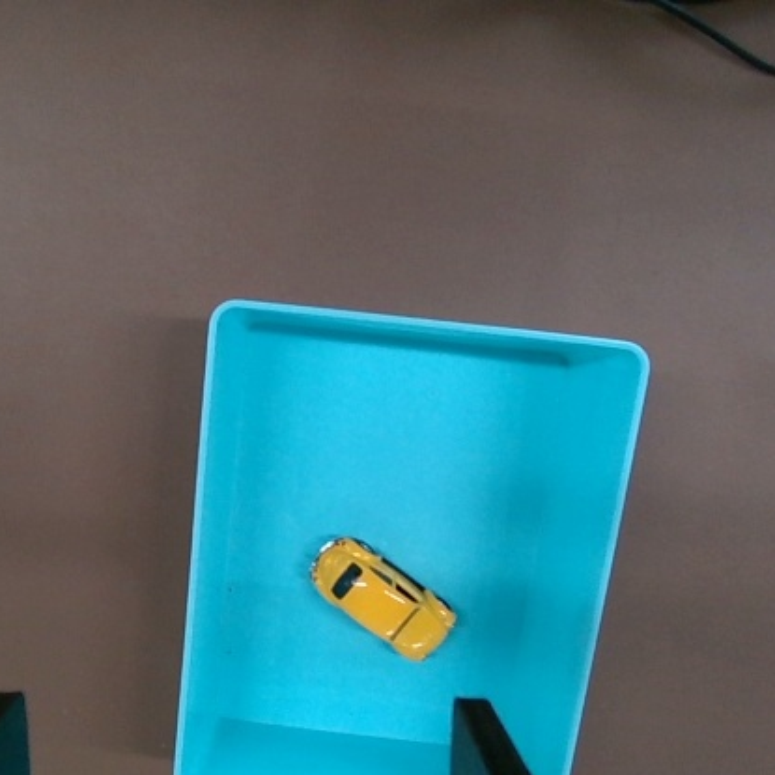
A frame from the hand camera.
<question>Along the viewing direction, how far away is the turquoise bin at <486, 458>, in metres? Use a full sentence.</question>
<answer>From where the picture was taken, the turquoise bin at <486, 458> is about 0.508m away.</answer>
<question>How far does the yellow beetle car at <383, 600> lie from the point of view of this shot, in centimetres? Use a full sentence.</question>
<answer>The yellow beetle car at <383, 600> lies at roughly 49.3cm from the camera.</answer>
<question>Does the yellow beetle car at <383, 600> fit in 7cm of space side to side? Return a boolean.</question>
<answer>true</answer>
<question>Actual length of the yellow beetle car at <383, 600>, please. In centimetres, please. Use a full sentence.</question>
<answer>Tip to tip, the yellow beetle car at <383, 600> measures about 10.4cm.</answer>
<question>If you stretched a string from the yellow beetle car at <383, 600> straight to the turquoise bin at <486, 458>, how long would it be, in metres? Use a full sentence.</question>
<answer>Going straight from the yellow beetle car at <383, 600> to the turquoise bin at <486, 458> covers 0.123m.</answer>
